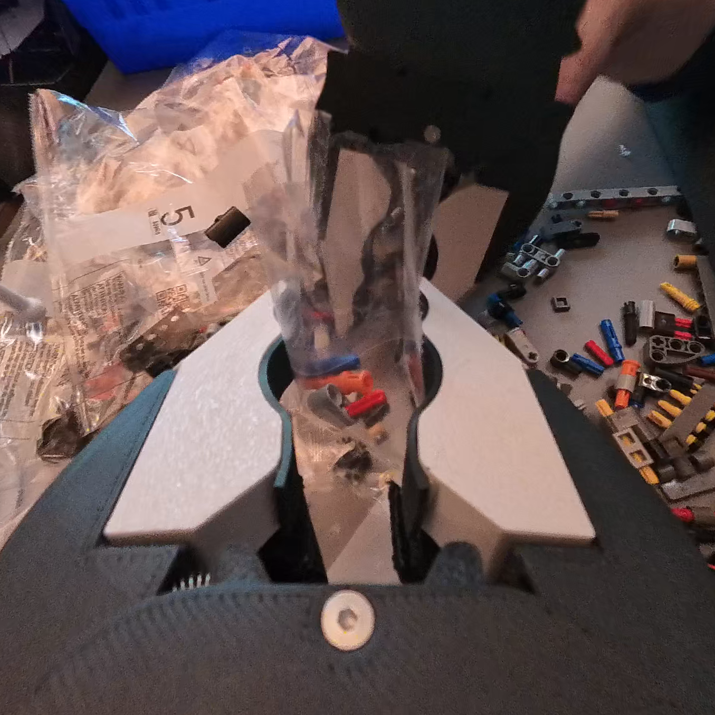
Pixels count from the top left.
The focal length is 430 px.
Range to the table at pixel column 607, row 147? 11.1 inches.
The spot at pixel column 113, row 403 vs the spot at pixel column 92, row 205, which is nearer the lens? The spot at pixel column 113, row 403.
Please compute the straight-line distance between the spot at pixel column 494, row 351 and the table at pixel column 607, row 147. 10.6 inches.
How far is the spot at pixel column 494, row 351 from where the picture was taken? 3.9 inches.
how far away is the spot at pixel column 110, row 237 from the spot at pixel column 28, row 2 12.3 inches.
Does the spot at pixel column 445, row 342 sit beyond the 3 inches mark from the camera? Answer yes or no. Yes.
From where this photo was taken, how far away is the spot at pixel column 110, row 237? 9.7 inches.
